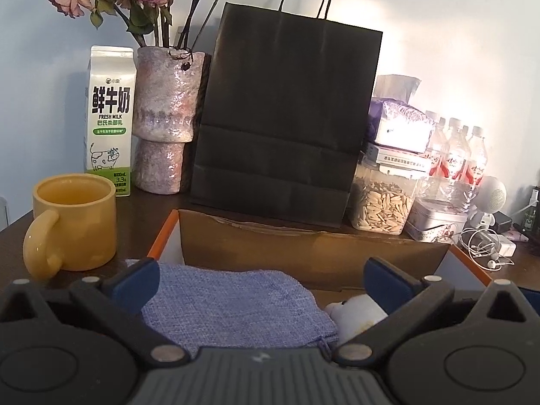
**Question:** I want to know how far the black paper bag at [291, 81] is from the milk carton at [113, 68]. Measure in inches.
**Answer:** 10.5 in.

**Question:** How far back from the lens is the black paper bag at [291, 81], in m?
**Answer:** 0.466 m.

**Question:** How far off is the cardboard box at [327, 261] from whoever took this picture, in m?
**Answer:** 0.332 m.

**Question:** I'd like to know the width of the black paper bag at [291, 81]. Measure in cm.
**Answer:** 24.9 cm.

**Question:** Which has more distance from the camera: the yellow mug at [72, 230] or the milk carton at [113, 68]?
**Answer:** The milk carton.

